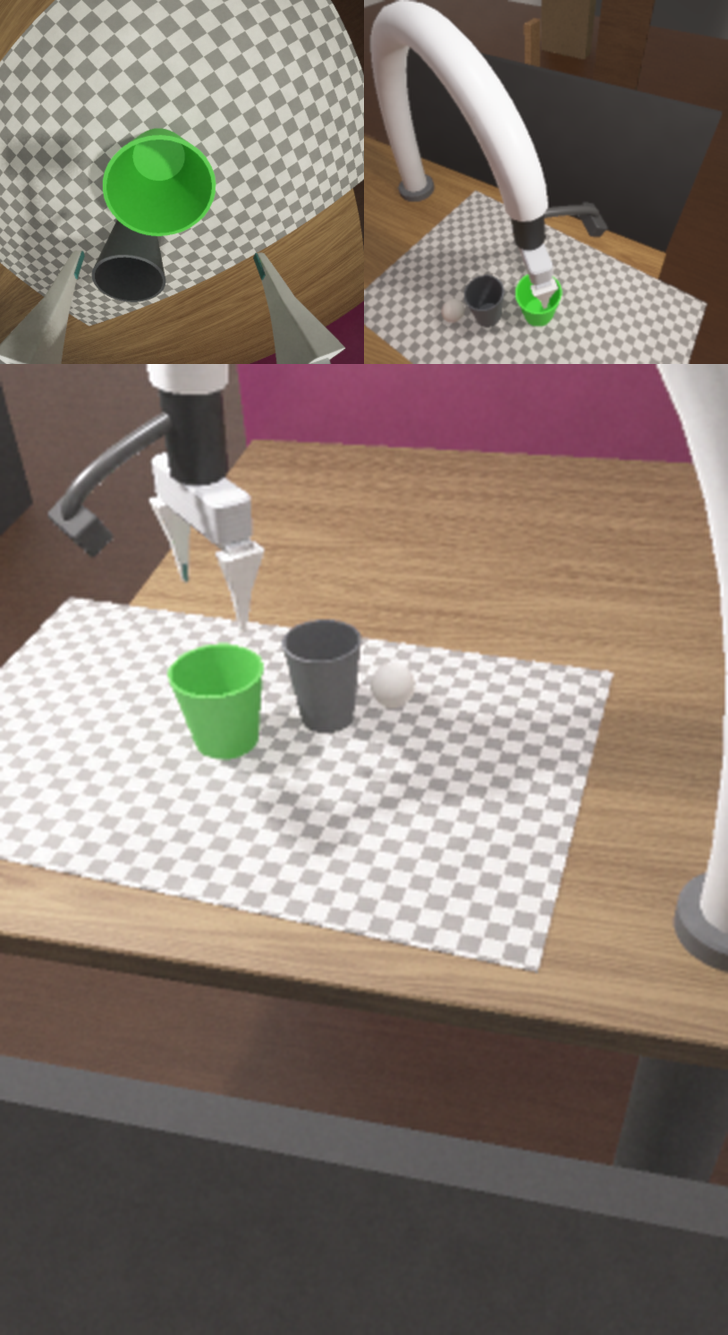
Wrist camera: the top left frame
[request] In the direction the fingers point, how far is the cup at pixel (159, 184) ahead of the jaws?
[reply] roughly 0.125 meters
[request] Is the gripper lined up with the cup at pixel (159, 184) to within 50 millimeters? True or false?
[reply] true
